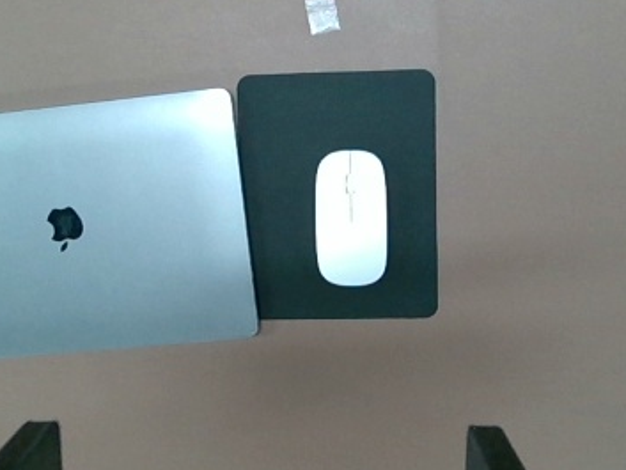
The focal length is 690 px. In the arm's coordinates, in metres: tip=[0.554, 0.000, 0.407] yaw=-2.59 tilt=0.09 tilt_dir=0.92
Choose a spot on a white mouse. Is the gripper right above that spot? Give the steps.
White mouse: pixel (348, 174)
Spot straight below the gripper: (336, 198)
Error right in the picture ≈ 0.009 m
Error up in the picture ≈ 0.019 m
Picture right, in the arm's axes = (cos(yaw), sin(yaw)) = (cos(-2.59), sin(-2.59)) = (-0.852, -0.524)
Picture up, in the arm's axes = (-sin(yaw), cos(yaw)) = (0.524, -0.852)
Move = error right × picture right + error up × picture up = 0.009 × (-0.852, -0.524) + 0.019 × (0.524, -0.852) = (0.002, -0.021) m
New position = tip + move = (0.554, 0.000) + (0.002, -0.021) = (0.556, -0.021) m
Length of the move = √(0.002² + (-0.021)²) = 0.021 m
Lined up (within 0.02 m)? 0.021 ≥ 0.02, so no
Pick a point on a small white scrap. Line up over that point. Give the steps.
Small white scrap: pixel (321, 6)
Spot straight below the gripper: (336, 198)
Error right in the picture ≈ -0.011 m
Error up in the picture ≈ 0.156 m
Picture right, in the arm's axes = (cos(yaw), sin(yaw)) = (cos(-2.59), sin(-2.59)) = (-0.852, -0.524)
Picture up, in the arm's axes = (-sin(yaw), cos(yaw)) = (0.524, -0.852)
Move = error right × picture right + error up × picture up = -0.011 × (-0.852, -0.524) + 0.156 × (0.524, -0.852) = (0.091, -0.127) m
New position = tip + move = (0.554, 0.000) + (0.091, -0.127) = (0.645, -0.127) m
Length of the move = √(0.091² + (-0.127)²) = 0.156 m
Lined up before moving (within 0.02 m)? 0.156 ≥ 0.02, so no
